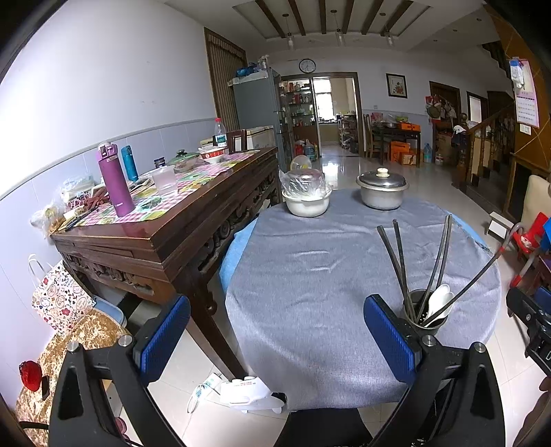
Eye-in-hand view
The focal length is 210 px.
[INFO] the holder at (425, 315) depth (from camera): 257 mm
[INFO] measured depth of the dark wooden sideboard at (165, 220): 396 mm
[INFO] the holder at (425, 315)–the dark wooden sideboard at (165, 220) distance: 513 mm
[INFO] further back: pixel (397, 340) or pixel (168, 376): pixel (168, 376)
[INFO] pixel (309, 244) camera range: 609 mm
